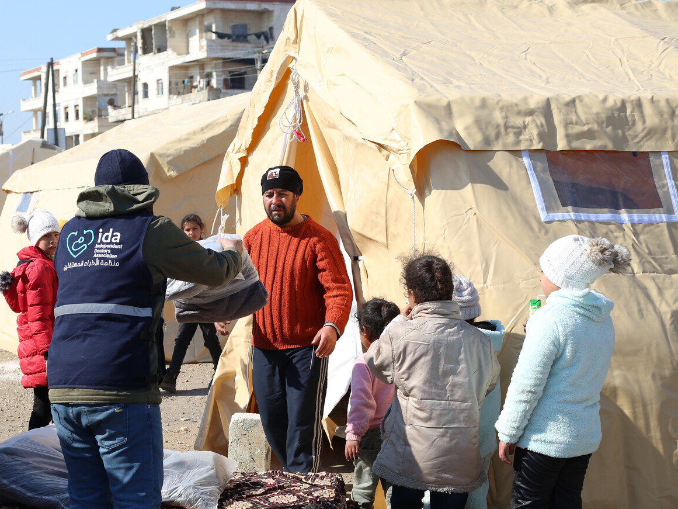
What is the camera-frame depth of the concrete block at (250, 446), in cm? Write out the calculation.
Edges: (250, 413), (250, 472)
Real size across the line of sight ≈ 36.3 cm
Size in the image = 472 − 413 = 59 px
Focal length ≈ 850 px
Depth = focal length × real size ÷ size in the image = 850 × 36.3 ÷ 59 = 523.0 cm
